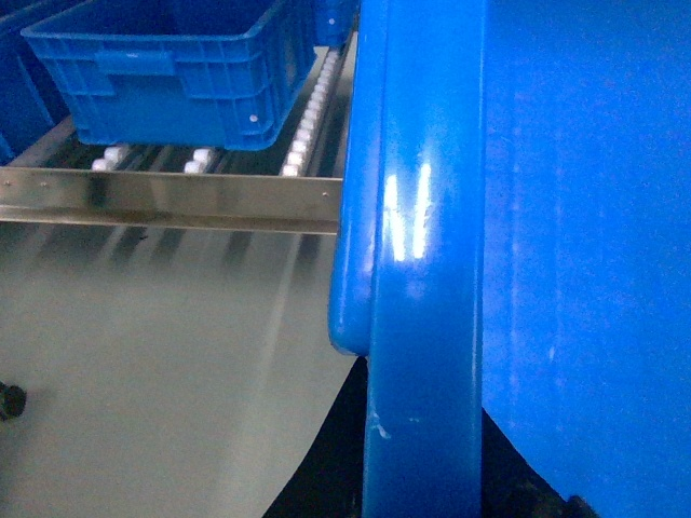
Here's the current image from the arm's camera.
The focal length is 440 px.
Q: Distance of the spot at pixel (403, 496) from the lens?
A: Judging by eye, the spot at pixel (403, 496) is 6.0 centimeters from the camera.
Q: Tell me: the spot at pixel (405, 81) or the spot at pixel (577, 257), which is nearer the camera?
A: In the depth comparison of the spot at pixel (405, 81) and the spot at pixel (577, 257), the closer one is the spot at pixel (405, 81).
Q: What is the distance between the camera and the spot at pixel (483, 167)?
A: From where the picture was taken, the spot at pixel (483, 167) is about 6.8 centimeters away.
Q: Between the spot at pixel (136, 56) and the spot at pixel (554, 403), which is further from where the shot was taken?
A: Seen from the camera, of the spot at pixel (554, 403) and the spot at pixel (136, 56) the further one is the spot at pixel (136, 56).
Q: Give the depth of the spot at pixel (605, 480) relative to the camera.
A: The range from the camera to the spot at pixel (605, 480) is 19.1 centimeters.
